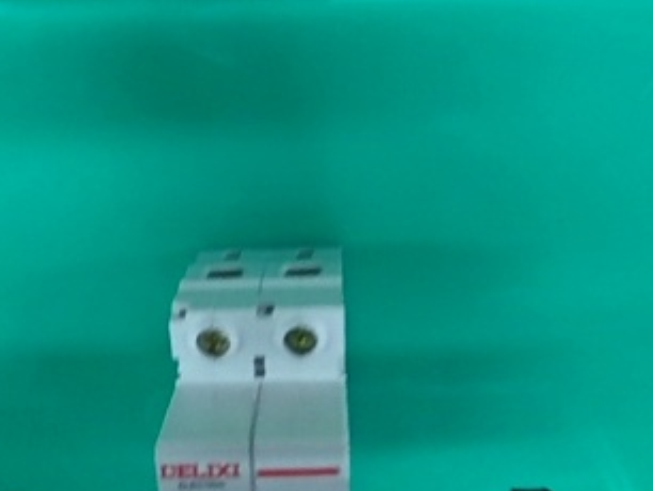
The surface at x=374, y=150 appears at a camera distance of 197 mm.
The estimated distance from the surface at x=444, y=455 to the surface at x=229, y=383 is 82 mm.
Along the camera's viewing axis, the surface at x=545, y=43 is 188 mm out.
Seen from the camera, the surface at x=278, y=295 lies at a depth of 174 mm.
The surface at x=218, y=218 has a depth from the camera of 203 mm.
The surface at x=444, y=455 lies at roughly 225 mm from the camera.
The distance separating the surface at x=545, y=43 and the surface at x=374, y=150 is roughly 46 mm.
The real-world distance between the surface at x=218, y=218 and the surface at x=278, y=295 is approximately 37 mm.
